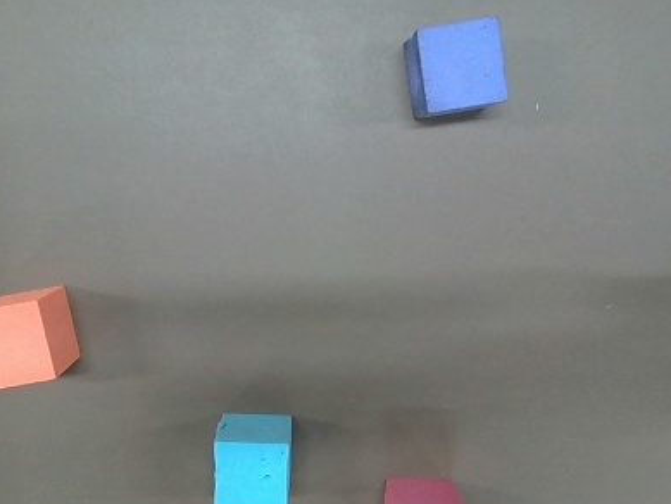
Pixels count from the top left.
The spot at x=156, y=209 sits 538 millimeters from the camera.
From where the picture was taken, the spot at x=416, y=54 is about 490 millimeters away.
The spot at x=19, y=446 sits 560 millimeters from the camera.
